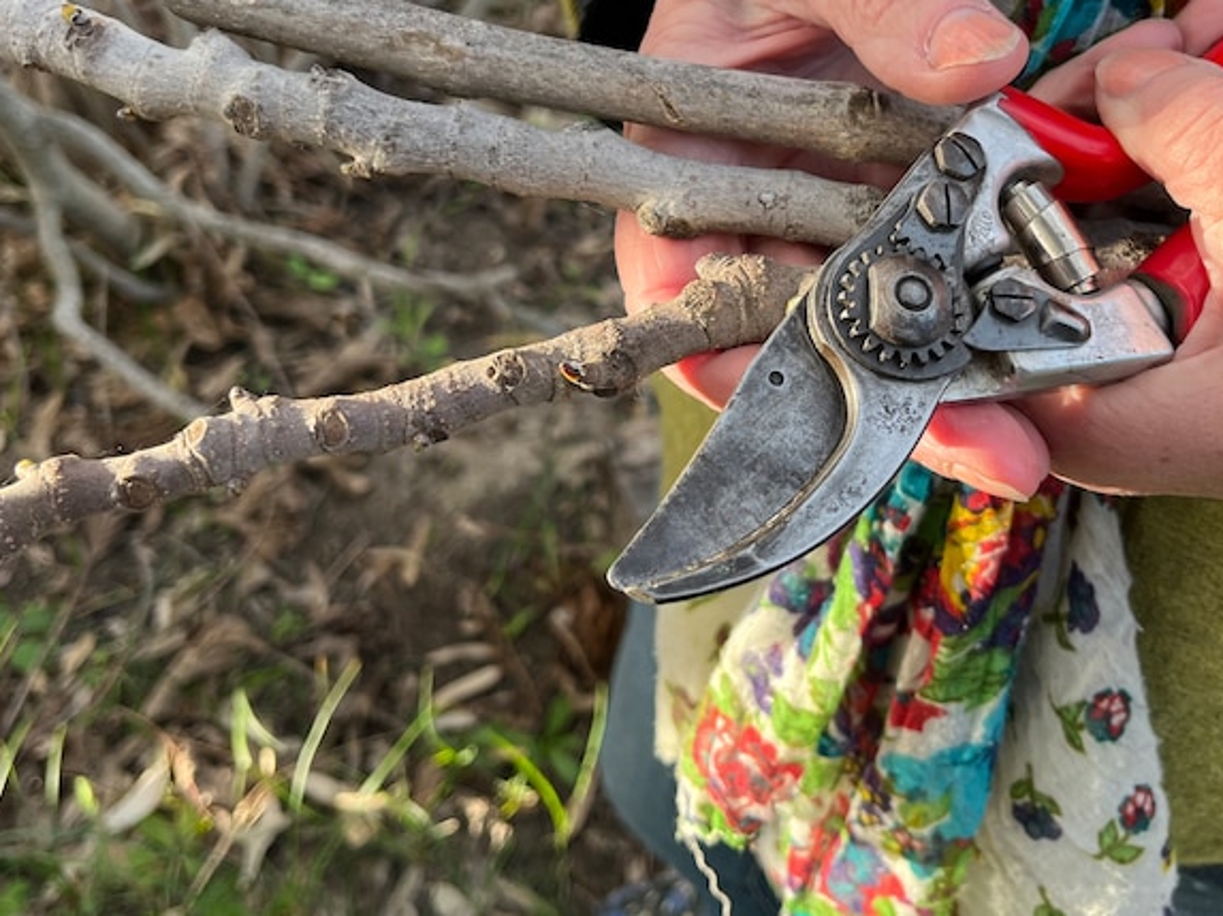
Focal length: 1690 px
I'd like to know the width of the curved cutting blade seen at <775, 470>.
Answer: 1.2 inches.
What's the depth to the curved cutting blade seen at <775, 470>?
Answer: 12.8 inches.
